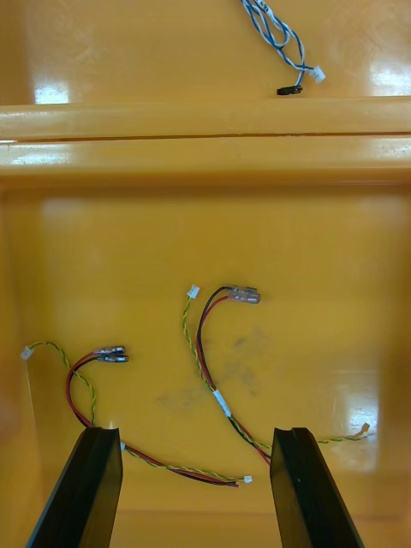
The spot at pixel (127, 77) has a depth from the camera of 20.8 centimetres.
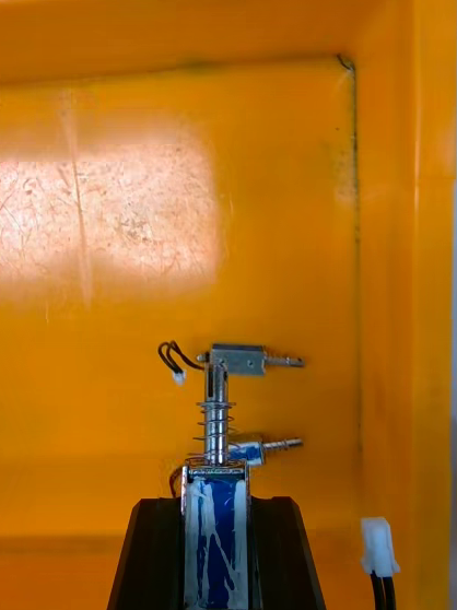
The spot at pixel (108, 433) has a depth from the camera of 25.5 centimetres.
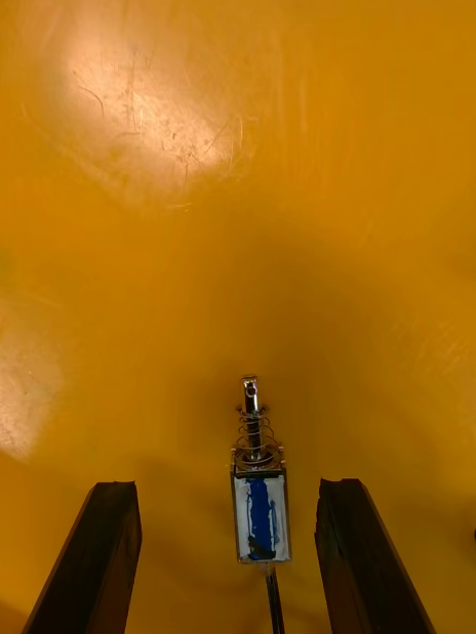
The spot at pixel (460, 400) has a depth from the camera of 12.0 centimetres.
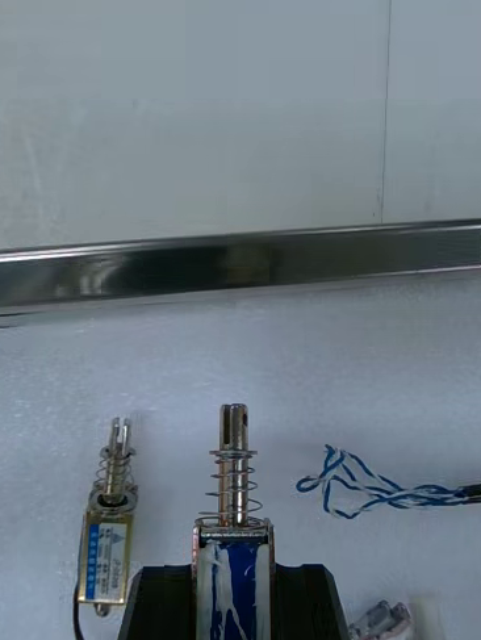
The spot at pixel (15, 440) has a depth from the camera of 14.3 centimetres.
